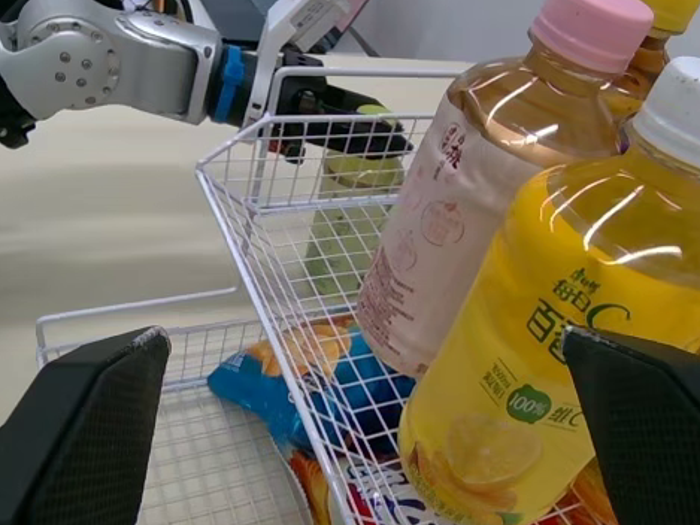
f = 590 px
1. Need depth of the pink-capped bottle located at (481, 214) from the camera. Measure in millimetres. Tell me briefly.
That's 209 millimeters.
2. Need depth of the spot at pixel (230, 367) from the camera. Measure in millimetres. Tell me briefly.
That's 374 millimeters.
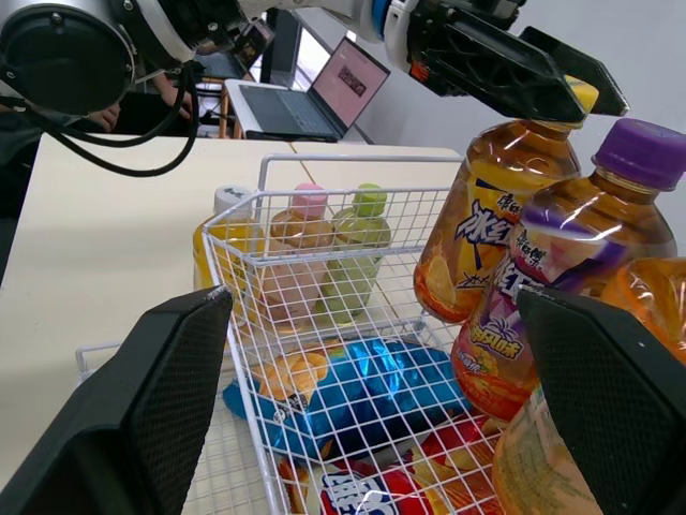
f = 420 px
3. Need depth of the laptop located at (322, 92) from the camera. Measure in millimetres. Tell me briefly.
That's 1373 millimeters.
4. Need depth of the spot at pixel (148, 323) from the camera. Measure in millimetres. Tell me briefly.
That's 73 millimeters.
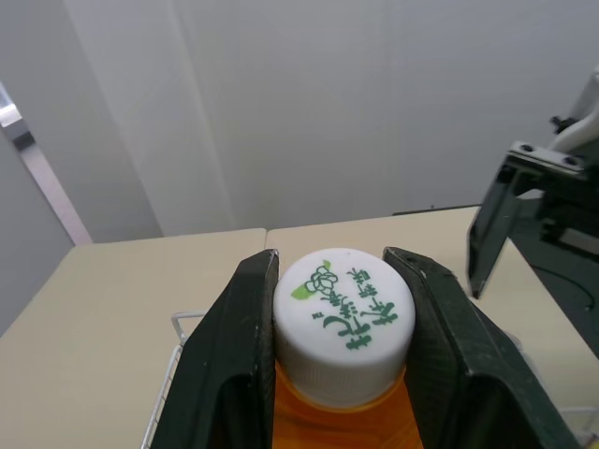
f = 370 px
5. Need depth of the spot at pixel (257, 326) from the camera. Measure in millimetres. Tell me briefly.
That's 64 millimeters.
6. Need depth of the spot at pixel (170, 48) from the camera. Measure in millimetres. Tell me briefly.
That's 810 millimeters.
